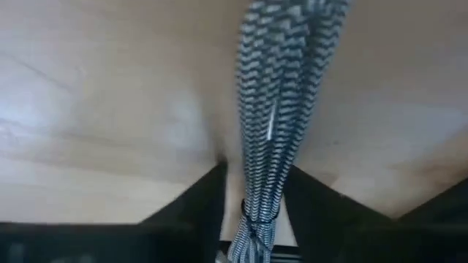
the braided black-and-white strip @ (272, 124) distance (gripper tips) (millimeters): 30
